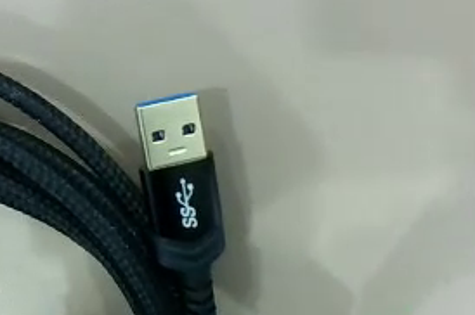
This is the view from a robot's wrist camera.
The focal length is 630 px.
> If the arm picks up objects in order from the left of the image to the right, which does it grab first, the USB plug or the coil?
The coil.
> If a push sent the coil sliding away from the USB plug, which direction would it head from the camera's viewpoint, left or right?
Left.
